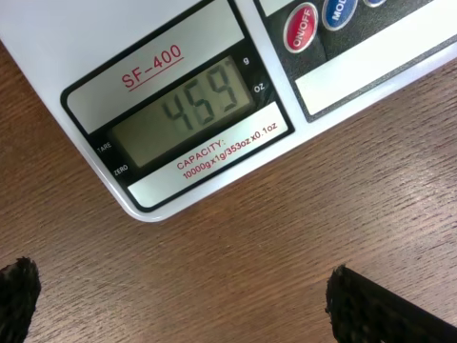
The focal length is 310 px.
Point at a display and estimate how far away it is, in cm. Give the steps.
Location: (210, 98)
Endpoints: (125, 150), (242, 79)
Apparent size = sqrt((242 - 125)^2 + (150 - 79)^2) = 137 px
Actual size ≈ 4.9 cm
Distance from the camera = focal length * actual size / apparent size = 310 * 4.9 / 137 = 11.1 cm
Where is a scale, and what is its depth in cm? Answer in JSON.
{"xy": [187, 86], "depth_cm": 10.9}
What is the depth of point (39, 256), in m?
0.148
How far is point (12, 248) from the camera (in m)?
0.147
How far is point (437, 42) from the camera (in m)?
0.108
